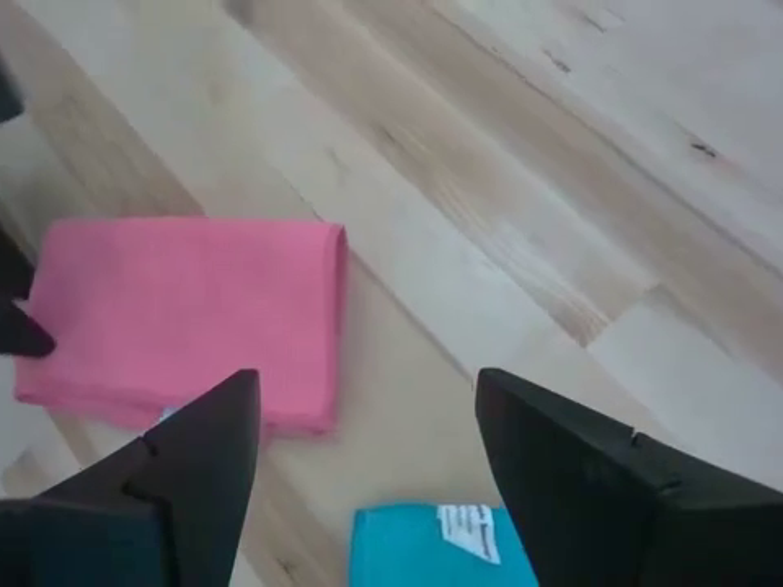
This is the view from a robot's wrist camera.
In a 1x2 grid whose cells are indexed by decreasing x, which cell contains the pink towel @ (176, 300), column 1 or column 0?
column 1
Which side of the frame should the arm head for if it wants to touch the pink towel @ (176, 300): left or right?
left
